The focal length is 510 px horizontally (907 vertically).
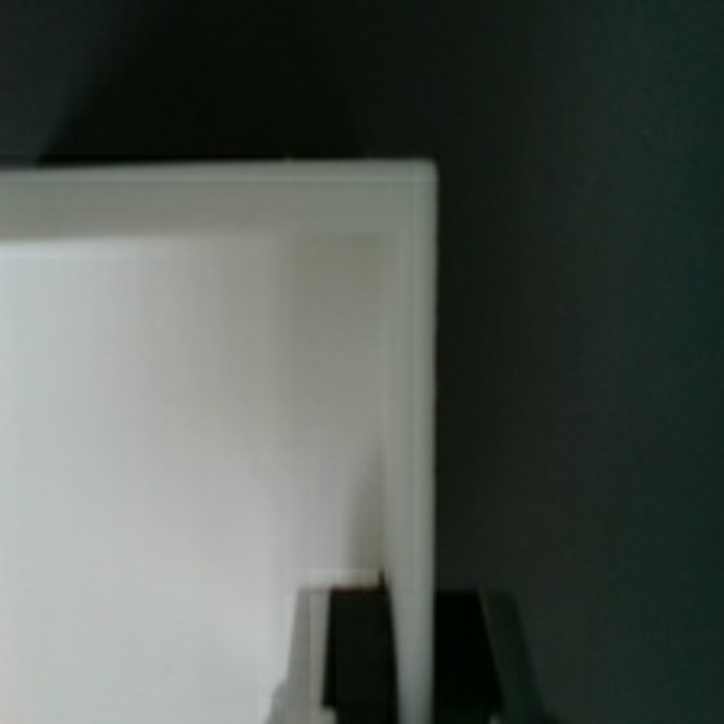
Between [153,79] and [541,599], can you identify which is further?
[541,599]

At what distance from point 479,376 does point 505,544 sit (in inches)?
1.53

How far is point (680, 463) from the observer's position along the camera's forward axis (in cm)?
19.5

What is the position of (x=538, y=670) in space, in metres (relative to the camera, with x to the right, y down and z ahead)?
(0.067, 0.070, 0.202)

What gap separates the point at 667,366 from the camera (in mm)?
190

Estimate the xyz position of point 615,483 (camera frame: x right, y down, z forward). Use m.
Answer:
(0.094, 0.027, 0.194)

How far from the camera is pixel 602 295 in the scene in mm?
185

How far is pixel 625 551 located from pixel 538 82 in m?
0.106

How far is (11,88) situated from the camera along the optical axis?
165 millimetres

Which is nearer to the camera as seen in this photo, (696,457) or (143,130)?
(143,130)

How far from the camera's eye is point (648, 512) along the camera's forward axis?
0.197 metres

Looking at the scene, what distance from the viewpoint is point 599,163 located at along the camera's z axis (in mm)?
180

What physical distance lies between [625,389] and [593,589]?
0.150 feet

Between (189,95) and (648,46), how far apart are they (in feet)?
0.512

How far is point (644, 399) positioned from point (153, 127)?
7.19 inches

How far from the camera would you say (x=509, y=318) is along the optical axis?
0.603 feet

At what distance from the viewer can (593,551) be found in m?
0.197

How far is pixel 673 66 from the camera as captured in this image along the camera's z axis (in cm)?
17.8

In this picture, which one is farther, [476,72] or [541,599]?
[541,599]

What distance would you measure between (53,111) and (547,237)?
0.168m

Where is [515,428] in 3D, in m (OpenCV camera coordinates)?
(0.055, 0.015, 0.189)
